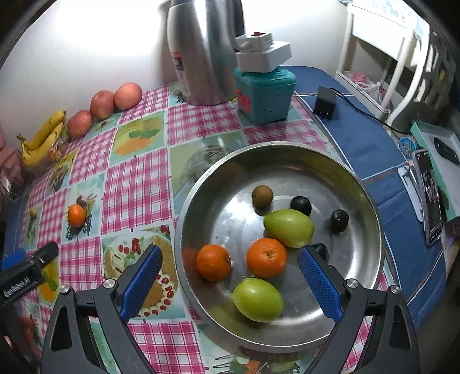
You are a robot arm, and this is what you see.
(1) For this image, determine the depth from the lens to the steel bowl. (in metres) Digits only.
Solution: 0.169
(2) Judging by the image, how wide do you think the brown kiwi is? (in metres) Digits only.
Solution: 0.023
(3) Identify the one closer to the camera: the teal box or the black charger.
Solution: teal box
